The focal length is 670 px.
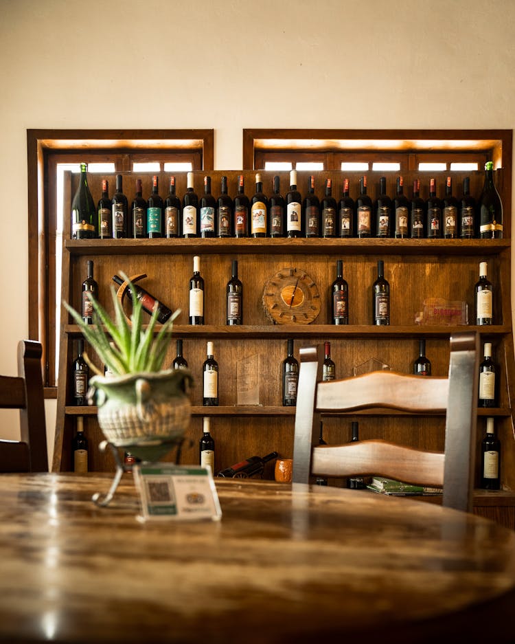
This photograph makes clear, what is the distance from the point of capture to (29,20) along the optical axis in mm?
3547

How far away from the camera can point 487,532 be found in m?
0.76

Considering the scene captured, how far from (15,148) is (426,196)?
212 cm

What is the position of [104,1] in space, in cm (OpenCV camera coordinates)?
(-82, -171, 355)

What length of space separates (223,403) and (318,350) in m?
1.76

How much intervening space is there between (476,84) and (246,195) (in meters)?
1.43

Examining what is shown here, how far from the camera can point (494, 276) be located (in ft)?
10.0

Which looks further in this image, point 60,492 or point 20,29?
point 20,29

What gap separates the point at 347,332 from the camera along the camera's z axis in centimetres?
288

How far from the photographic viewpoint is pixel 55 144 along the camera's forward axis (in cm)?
355

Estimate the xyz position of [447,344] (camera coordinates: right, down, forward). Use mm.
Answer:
(875, 104, 3064)

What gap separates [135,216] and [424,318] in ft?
4.60

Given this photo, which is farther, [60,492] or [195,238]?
[195,238]

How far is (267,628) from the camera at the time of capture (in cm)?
44

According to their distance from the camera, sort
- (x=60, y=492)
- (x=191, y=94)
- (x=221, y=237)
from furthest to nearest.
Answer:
(x=191, y=94)
(x=221, y=237)
(x=60, y=492)

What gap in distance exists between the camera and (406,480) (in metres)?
1.18

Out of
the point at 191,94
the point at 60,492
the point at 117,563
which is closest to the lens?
the point at 117,563

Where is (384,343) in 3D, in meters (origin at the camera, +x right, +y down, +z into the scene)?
(0.59, 0.10, 3.07)

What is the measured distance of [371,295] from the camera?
3.08 meters

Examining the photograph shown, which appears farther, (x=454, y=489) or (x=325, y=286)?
(x=325, y=286)

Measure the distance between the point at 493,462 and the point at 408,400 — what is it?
197 centimetres

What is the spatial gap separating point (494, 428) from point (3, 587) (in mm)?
2816

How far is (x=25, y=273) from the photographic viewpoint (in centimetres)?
345
